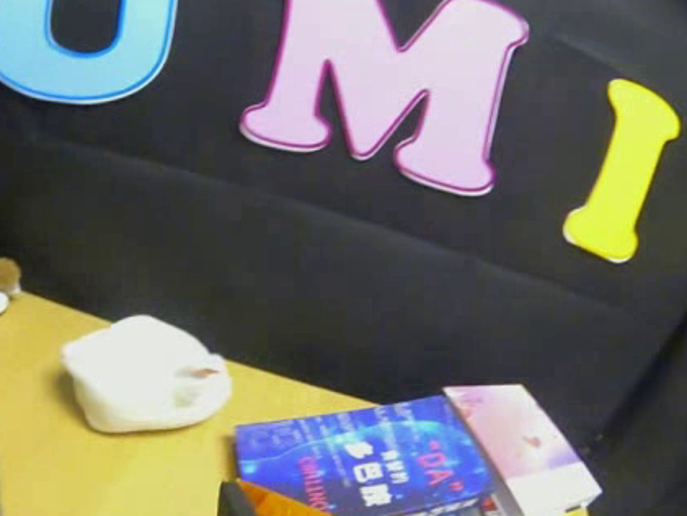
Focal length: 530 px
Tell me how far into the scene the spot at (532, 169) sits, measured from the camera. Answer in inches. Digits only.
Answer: 29.6
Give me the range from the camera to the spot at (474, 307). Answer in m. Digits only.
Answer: 0.817
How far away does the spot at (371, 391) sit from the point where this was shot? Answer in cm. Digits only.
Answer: 86.3
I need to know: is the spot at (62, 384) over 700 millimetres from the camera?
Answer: No
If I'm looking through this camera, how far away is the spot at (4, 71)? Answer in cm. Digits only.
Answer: 65.0
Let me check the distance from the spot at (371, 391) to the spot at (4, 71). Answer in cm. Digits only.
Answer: 82.4
